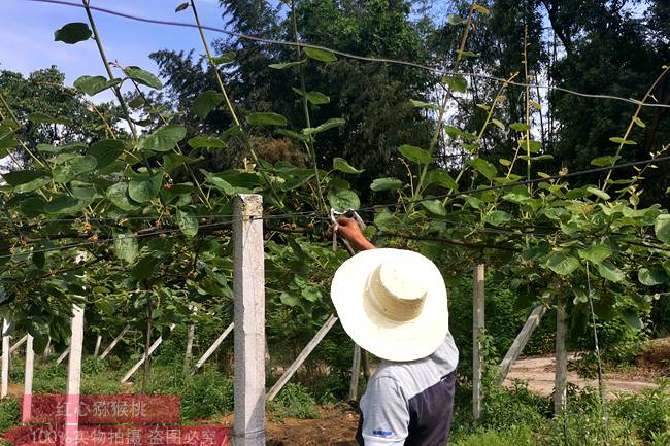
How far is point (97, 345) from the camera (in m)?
12.148
